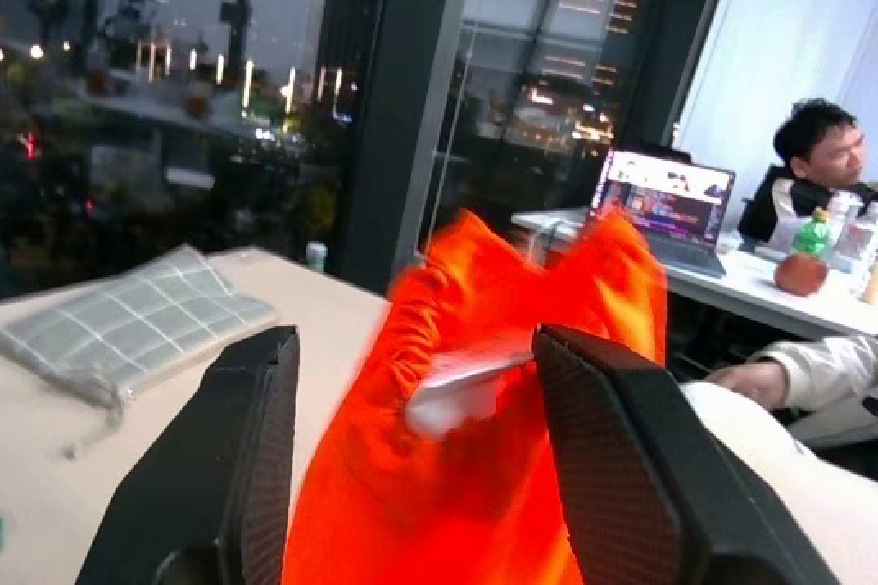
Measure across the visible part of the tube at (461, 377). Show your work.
Actual size: about 1.3 cm
Opposite edges: (434, 358), (495, 402)
Size in the image = sqrt((495 - 434)^2 + (402 - 358)^2) = 75 px
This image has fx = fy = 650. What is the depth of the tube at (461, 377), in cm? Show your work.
Distance = focal length * actual size / size in the image = 650 * 1.3 / 75 = 11.3 cm
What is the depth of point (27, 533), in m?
0.344
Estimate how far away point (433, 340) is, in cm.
11.5
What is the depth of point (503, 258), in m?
0.126
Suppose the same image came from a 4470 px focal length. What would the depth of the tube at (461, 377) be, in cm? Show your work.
Distance = focal length * actual size / size in the image = 4470 * 1.3 / 75 = 77.5 cm
